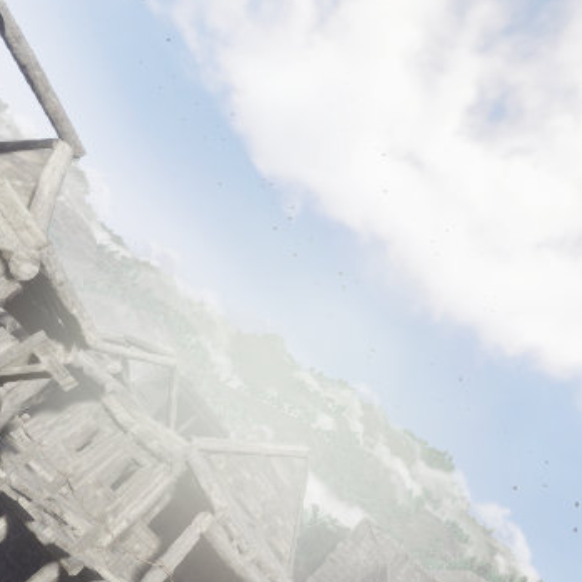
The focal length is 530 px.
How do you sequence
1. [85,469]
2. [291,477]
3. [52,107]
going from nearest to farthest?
[52,107] < [85,469] < [291,477]

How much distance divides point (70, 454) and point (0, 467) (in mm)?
3168

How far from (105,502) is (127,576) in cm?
194

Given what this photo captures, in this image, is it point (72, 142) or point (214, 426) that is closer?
point (72, 142)

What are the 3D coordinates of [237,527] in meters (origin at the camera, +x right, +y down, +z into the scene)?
(-1.30, 6.37, 14.62)

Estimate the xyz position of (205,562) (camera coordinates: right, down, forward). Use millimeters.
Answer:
(-2479, 8473, 17083)

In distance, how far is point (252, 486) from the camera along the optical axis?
1804 centimetres

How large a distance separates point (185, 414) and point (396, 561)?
1893 centimetres

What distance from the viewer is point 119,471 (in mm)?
16051

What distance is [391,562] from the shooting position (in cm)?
3061

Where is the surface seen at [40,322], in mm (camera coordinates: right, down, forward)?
(-5375, 735, 12903)

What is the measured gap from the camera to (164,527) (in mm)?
15748

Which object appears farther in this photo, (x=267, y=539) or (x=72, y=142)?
(x=267, y=539)

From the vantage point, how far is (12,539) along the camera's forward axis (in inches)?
594

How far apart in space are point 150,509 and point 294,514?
6466 millimetres

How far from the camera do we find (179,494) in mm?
15676

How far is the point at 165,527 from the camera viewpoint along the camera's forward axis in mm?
15723

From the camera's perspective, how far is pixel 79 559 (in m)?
11.0

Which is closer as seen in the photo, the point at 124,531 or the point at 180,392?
the point at 124,531

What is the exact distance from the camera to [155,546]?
15418mm

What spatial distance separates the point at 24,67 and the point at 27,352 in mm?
8476

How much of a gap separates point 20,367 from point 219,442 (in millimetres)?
8660

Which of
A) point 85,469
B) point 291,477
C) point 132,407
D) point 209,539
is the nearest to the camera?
point 209,539
